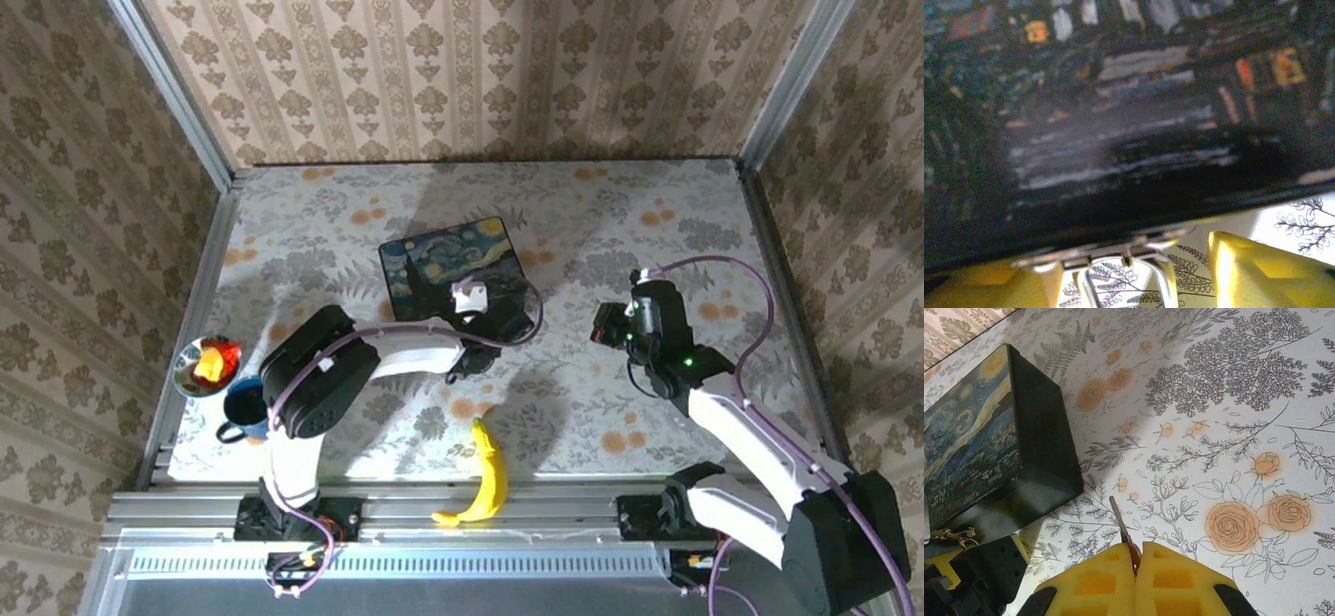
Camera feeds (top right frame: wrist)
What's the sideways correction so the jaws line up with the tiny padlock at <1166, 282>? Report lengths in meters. Roughly 0.012 meters right for the tiny padlock at <1166, 282>.
